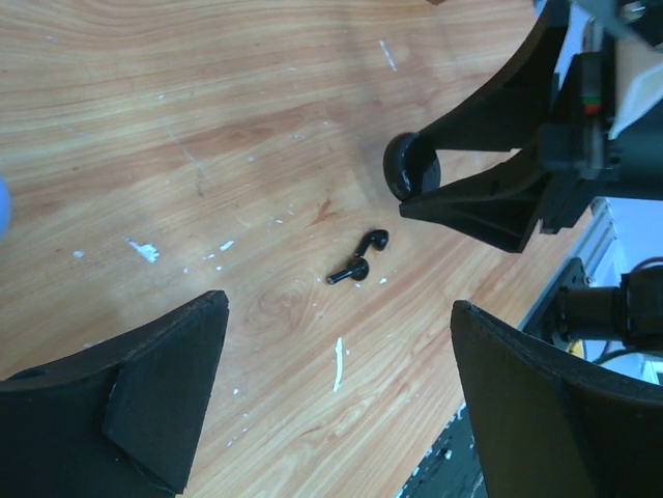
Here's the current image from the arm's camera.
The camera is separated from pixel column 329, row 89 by 0.286 m.
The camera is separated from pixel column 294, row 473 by 0.234 m.
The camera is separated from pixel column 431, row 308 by 0.336 m.
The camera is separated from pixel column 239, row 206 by 0.230 m.
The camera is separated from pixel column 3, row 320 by 0.157 m.
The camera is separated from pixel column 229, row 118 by 0.231 m.
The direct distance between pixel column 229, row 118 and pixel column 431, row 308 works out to 0.213 m.
